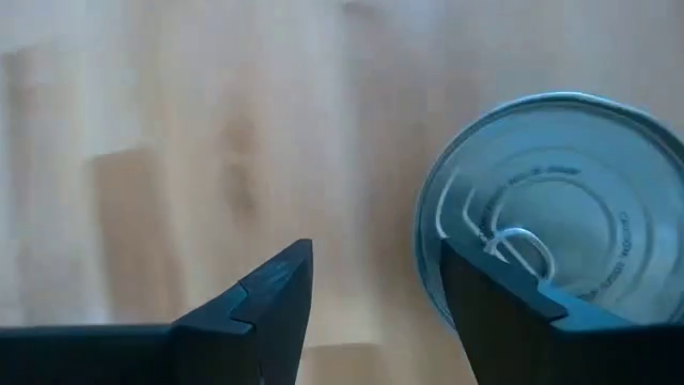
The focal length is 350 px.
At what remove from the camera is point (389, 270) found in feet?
0.470

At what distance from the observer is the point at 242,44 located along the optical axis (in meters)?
0.155

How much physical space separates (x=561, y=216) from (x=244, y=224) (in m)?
0.129

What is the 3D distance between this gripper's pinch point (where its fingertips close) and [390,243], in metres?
0.035

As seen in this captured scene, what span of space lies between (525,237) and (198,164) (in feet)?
0.468

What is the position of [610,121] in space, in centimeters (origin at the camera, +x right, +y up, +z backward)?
(9.6, 2.6, -12.5)

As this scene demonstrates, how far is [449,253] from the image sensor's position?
0.097 m

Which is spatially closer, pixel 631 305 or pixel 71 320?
pixel 631 305

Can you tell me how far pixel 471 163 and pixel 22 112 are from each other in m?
0.223

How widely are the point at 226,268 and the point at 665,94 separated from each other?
0.614ft

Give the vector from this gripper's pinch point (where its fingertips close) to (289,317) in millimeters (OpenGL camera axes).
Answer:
(-24, -9, 32)

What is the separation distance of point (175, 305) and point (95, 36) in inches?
5.41

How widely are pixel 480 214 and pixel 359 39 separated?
0.087 m

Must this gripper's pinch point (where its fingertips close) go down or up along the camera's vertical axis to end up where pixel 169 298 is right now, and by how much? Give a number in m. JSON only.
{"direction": "down", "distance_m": 0.031}

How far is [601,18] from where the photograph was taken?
0.129 metres

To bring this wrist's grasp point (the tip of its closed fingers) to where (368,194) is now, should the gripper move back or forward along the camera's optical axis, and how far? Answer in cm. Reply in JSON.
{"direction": "forward", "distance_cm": 3.6}

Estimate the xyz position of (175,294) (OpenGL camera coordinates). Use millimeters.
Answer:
(-81, -48, -162)

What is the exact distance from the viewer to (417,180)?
0.141m

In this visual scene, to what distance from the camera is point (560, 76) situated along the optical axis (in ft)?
0.431

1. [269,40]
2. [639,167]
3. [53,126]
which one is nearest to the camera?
[639,167]

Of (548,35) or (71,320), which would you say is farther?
(71,320)

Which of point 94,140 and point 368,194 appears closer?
point 368,194

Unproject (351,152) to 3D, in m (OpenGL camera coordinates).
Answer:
(0.001, 0.017, -0.146)

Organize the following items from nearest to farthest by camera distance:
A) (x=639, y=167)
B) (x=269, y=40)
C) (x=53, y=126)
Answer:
(x=639, y=167), (x=269, y=40), (x=53, y=126)

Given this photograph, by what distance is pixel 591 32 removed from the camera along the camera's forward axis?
0.424 ft

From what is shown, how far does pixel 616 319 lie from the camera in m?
0.061

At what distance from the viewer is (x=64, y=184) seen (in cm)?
17.3
